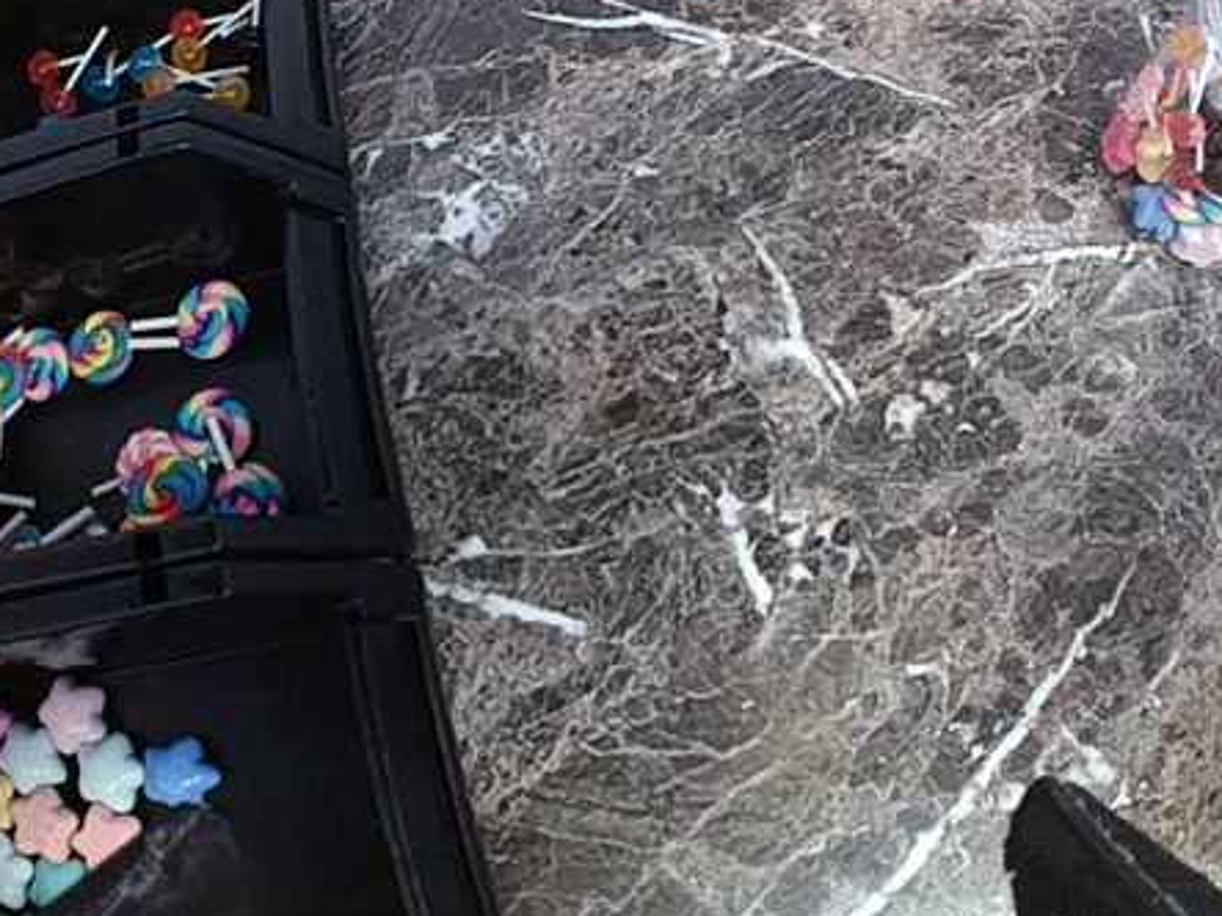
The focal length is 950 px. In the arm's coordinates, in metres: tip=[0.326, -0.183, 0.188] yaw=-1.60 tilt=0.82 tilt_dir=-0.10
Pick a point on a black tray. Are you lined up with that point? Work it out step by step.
Black tray: pixel (296, 666)
Where the gripper would land, going straight down: (583, 785)
Error right in the image ≈ -0.085 m
Error up in the image ≈ 0.033 m
Image right, in the arm's axes = (cos(yaw), sin(yaw)) = (cos(-1.60), sin(-1.60)) = (-0.029, -1.000)
Image up, in the arm's axes = (-sin(yaw), cos(yaw)) = (1.000, -0.029)
Move = error right * image right + error up * image up = -0.085 * (-0.029, -1.000) + 0.033 * (1.000, -0.029) = (0.035, 0.084) m
Goal = tip + move = (0.326, -0.183) + (0.035, 0.084) = (0.361, -0.099) m
Distance to move = sqrt(0.035^2 + 0.084^2) = 0.091 m
Lined up (within 0.02 m)? 0.091 >= 0.02, so no
